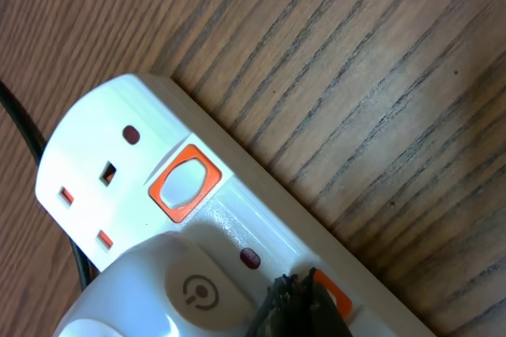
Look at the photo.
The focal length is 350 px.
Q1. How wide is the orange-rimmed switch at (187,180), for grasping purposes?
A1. 1.5 centimetres

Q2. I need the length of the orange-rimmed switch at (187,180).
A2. 2.2 centimetres

